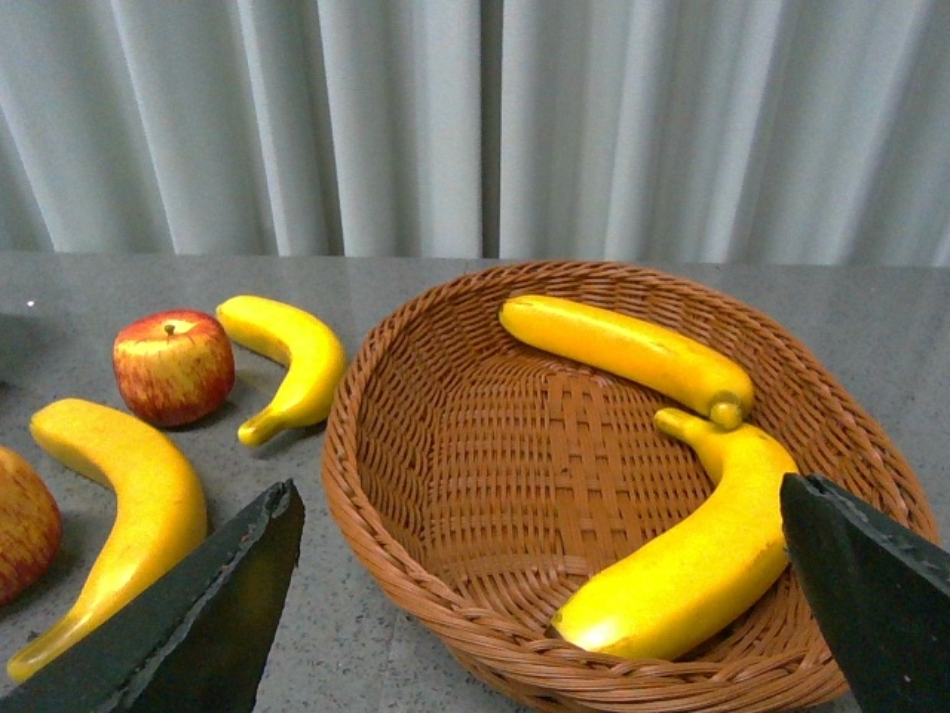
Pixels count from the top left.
Relative to my gripper, is the yellow banana at (x=100, y=441) on the left or the right? Tell me briefly. Answer: Looks like left.
what's the forward distance to the apple at (x=172, y=357) from the fingertips along the gripper's axis
Tell me briefly. Answer: Estimated 23.1 cm.
In gripper-forward terms, how far away is the yellow banana at (x=100, y=441) from the tips? Tell me briefly. Answer: About 17.4 cm along the axis.
